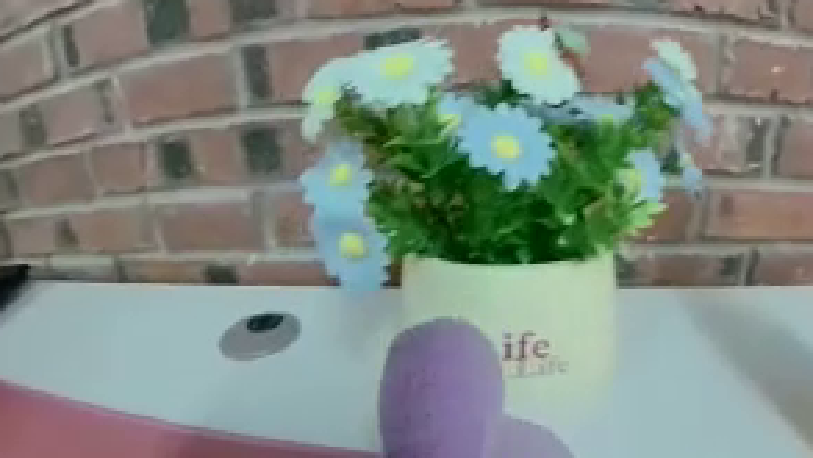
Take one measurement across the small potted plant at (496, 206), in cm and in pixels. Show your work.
Real size ≈ 15.1 cm
Opposite edges: (304, 186), (649, 222)
Apparent size = √((649 - 304)² + (222 - 186)²) = 347 px
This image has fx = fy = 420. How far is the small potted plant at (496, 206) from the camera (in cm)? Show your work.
Distance = focal length · real size / apparent size = 420 · 15.1 / 347 = 18.3 cm
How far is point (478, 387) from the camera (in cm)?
10.2
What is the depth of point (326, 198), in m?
0.171
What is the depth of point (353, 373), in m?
0.243
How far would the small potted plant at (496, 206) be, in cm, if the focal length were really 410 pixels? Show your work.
Distance = focal length · real size / apparent size = 410 · 15.1 / 347 = 17.8 cm
